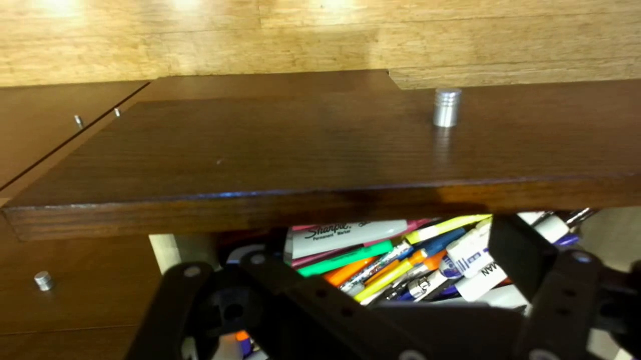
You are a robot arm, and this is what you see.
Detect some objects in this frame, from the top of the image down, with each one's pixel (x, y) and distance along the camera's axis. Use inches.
yellow highlighter: [429, 232]; 11.4 in
blue pen: [570, 239]; 11.3 in
blue pen: [432, 246]; 11.7 in
yellow highlighter: [419, 256]; 11.6 in
orange marker: [432, 263]; 11.9 in
green marker: [323, 266]; 11.2 in
wooden drawer: [106, 282]; 15.7 in

